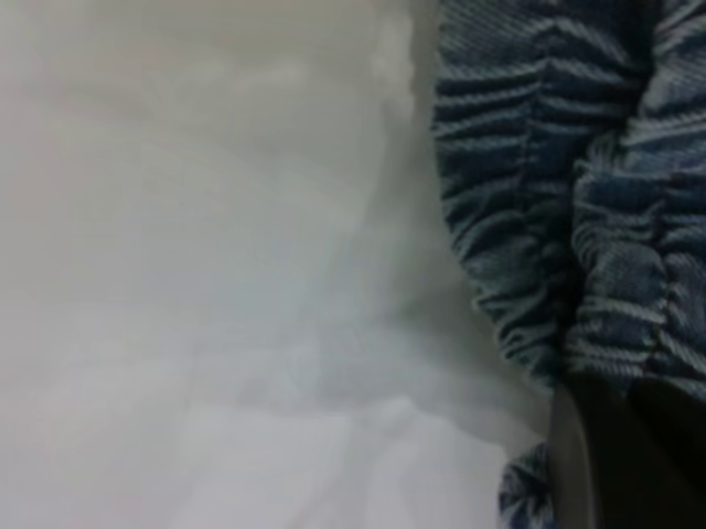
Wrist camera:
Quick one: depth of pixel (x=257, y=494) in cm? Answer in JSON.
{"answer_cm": 16.2}
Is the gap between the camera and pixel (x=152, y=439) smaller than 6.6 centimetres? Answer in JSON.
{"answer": false}
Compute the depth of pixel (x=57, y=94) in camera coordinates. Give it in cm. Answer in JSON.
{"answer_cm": 11.2}
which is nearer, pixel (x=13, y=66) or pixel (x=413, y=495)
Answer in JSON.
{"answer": "pixel (x=13, y=66)"}
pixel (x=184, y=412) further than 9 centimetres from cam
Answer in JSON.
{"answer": true}
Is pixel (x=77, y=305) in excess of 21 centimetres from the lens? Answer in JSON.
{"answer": false}
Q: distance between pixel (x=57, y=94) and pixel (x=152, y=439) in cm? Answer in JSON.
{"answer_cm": 7.5}
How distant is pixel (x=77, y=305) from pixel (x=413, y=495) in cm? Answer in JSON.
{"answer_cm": 9.6}
